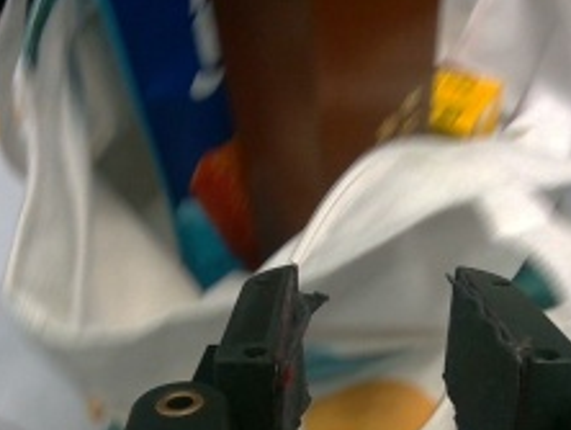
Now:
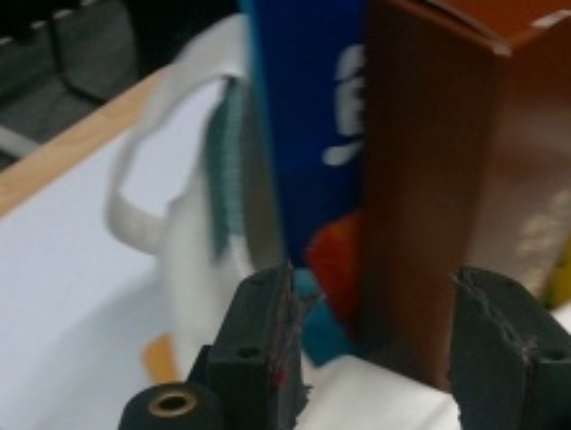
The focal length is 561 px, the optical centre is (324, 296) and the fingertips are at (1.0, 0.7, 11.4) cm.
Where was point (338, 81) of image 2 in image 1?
[194, 12]
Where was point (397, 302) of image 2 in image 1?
[280, 226]
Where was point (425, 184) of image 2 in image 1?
[291, 115]
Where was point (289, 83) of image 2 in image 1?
[141, 14]
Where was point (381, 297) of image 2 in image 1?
[268, 225]
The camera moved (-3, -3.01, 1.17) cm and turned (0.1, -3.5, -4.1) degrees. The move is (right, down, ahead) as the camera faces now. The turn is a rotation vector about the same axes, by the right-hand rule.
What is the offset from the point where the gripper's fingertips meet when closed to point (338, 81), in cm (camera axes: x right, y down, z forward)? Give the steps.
Match in image 1: (194, 12)
Lens distortion: small
With the camera's turn undone = (194, 12) rotated by (-0.1, 3.5, 4.1) degrees = (250, 9)
Shift in x = 250 - 338 = -88 px
Pixels from centre = 250 - 324 = -74 px
Depth = (focal length * move right - pixels from centre * move ahead) / shift = (561 * (-3) - (-74) * 1.17) / (-88) = (-1683 - (-86.58)) / (-88) = -1596.42 / (-88) = 18.1 cm
Right of the camera = (x - centre x) * depth / focal length = (338 - 324) * 18.1 / 561 = 0.5 cm
Down from the camera = (y - centre y) * depth / focal length = (81 - 296) * 18.1 / 561 = -6.9 cm
Offset = (right, down, depth) - fingertips = (0.5, -6.9, 18.1) - (1.0, 0.7, 11.4) = (-0.5, -7.6, 6.7) cm
Between the fingers? no
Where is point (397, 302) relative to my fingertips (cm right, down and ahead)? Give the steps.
Match in image 1: (280, 226)
Lens distortion: small
With the camera's turn undone = (280, 226) rotated by (-0.1, 3.5, 4.1) degrees = (319, 225)
Shift in x = 319 - 397 = -78 px
Pixels from centre = 319 - 324 = -5 px
Depth = (focal length * move right - pixels from centre * move ahead) / shift = (561 * (-3) - (-5) * 1.17) / (-78) = (-1683 - (-5.85)) / (-78) = -1677.15 / (-78) = 21.5 cm
Right of the camera = (x - centre x) * depth / focal length = (397 - 324) * 21.5 / 561 = 2.8 cm
Down from the camera = (y - centre y) * depth / focal length = (302 - 296) * 21.5 / 561 = 0.2 cm
Offset = (right, down, depth) - fingertips = (2.8, 0.2, 21.5) - (1.0, 0.7, 11.4) = (1.8, -0.5, 10.1) cm
Between the fingers? no
